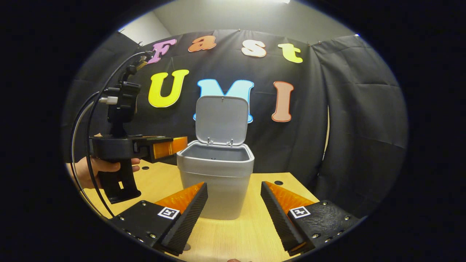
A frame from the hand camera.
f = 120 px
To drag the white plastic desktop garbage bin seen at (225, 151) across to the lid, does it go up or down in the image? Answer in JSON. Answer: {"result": "up"}
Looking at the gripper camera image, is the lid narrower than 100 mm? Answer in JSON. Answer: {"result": false}
